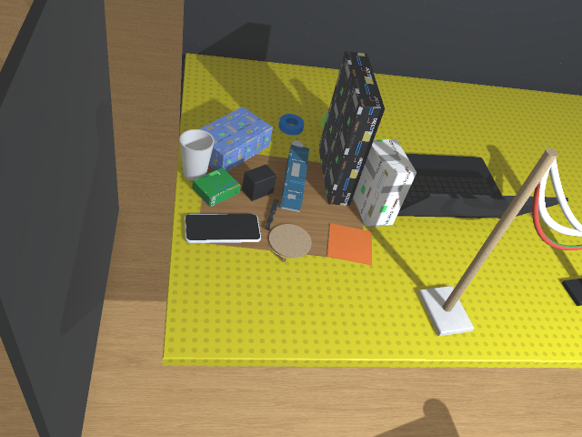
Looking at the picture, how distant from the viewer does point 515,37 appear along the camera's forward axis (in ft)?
5.457

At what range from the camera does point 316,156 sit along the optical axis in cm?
139.7

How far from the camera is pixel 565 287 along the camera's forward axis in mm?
1232

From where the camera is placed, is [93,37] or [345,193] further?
[93,37]

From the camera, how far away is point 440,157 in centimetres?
146.1

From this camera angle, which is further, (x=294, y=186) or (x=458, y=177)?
(x=458, y=177)

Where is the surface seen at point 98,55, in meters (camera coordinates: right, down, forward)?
(-0.504, -0.425, 1.458)

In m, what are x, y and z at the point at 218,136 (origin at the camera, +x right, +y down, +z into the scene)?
(-0.167, -0.190, 1.286)

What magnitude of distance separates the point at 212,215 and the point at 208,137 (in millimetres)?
179

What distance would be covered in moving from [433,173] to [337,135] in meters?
0.320

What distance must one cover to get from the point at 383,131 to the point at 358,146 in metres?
0.382

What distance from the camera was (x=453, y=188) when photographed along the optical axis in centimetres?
138.5

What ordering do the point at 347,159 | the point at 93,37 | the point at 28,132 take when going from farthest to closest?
the point at 93,37 → the point at 347,159 → the point at 28,132

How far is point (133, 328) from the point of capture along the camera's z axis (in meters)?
1.761

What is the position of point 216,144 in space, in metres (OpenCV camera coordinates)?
(-0.169, -0.169, 1.265)

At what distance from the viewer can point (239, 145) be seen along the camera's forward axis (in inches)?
50.27

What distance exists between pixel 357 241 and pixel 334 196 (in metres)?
0.122

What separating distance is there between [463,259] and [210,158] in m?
0.617

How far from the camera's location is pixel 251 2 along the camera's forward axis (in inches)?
59.53

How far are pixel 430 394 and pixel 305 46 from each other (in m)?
1.152

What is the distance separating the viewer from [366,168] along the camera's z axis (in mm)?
1225

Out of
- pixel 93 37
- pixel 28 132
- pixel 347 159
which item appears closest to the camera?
pixel 28 132
